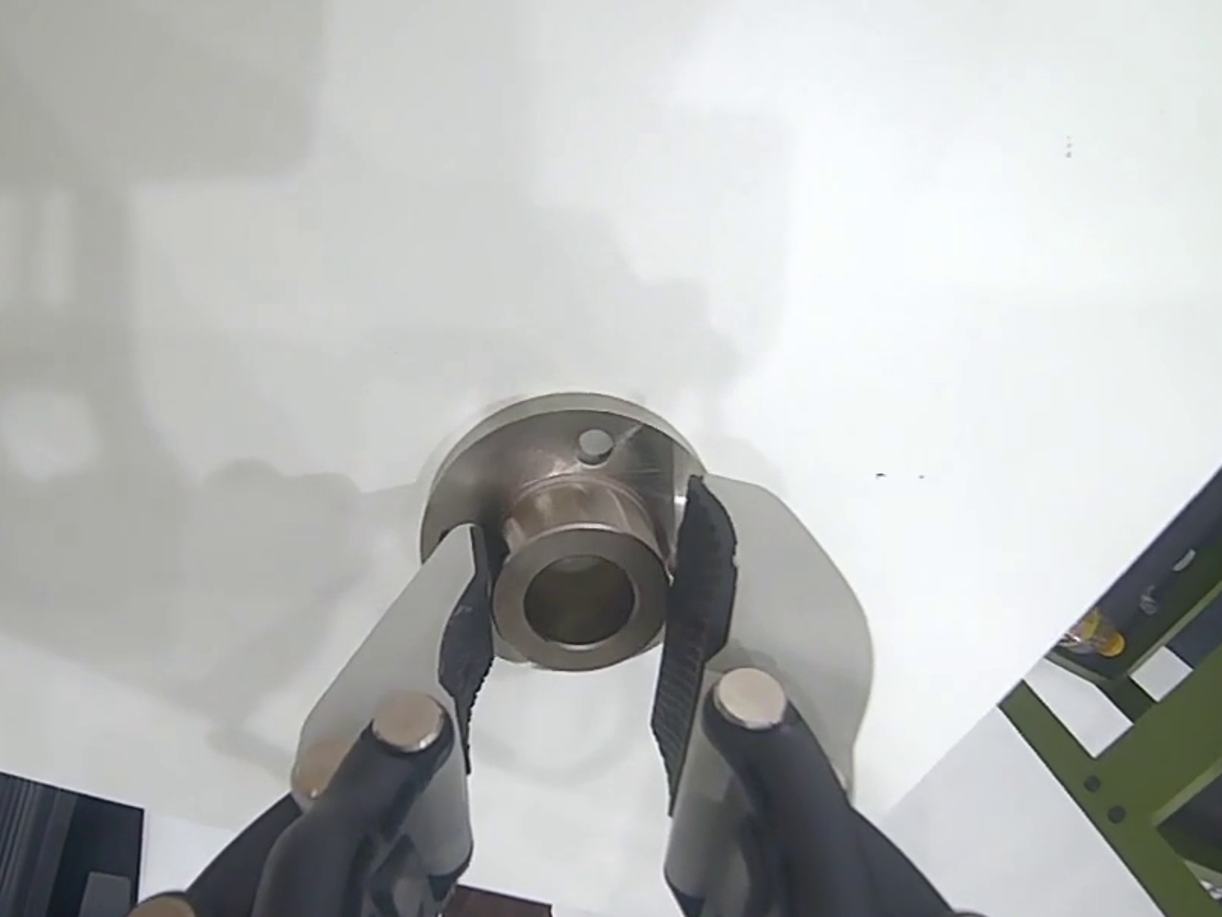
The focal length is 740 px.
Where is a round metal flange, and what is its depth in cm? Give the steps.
Position in the image: (576, 478)
Opposite edges: (522, 659), (584, 394)
Apparent size = sqrt((584 - 522)^2 + (659 - 394)^2) = 272 px
Actual size: about 4.6 cm
Depth = focal length * actual size / apparent size = 740 * 4.6 / 272 = 12.5 cm
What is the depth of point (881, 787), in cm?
18.6
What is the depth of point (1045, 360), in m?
0.129
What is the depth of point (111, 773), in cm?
16.7
